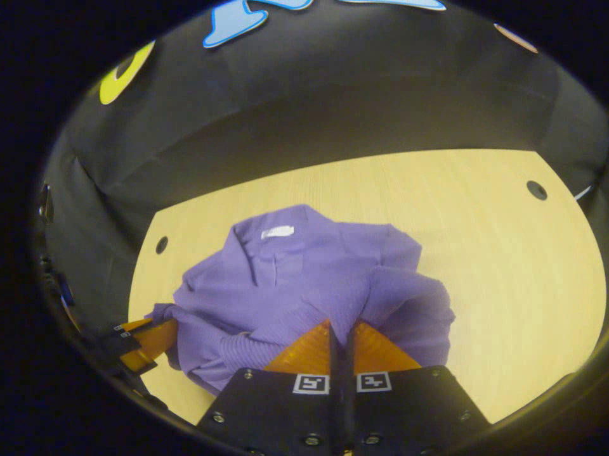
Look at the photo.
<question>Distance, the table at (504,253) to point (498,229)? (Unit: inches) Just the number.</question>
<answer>2</answer>
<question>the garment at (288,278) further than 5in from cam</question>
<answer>yes</answer>
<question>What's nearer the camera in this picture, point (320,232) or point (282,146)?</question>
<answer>point (320,232)</answer>
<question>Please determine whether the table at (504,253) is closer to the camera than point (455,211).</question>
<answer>yes</answer>
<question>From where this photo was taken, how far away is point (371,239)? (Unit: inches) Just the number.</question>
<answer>10</answer>
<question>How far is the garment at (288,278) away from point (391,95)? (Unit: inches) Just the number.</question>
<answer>14</answer>
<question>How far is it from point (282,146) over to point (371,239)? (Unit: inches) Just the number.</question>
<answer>11</answer>
